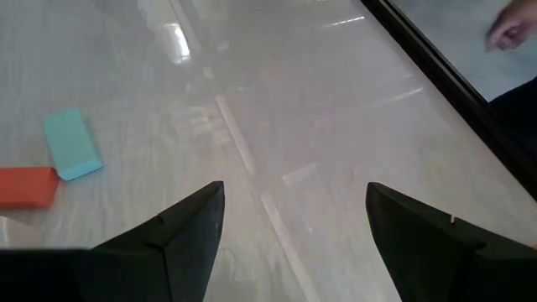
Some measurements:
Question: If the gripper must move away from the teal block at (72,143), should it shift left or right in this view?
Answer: Right

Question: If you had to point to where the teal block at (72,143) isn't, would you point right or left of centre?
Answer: Right

